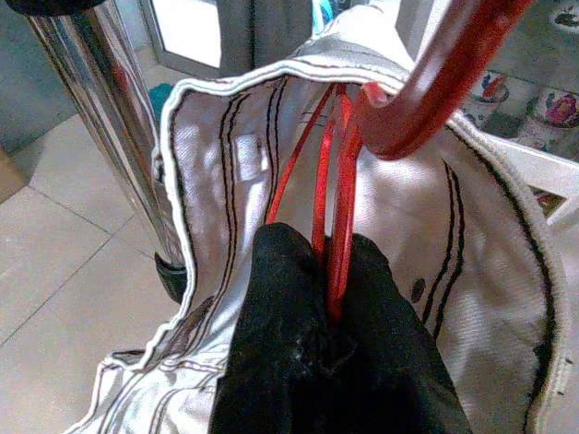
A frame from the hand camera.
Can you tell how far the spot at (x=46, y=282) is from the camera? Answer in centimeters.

90.9 centimeters.

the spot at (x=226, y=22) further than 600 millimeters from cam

Yes.

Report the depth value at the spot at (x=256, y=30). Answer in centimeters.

87.8 centimeters.

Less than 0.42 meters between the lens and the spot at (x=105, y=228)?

No.

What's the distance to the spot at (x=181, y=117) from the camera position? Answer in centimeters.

8.9 centimeters.

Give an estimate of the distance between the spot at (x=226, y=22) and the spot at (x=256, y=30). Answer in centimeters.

7.6 centimeters.

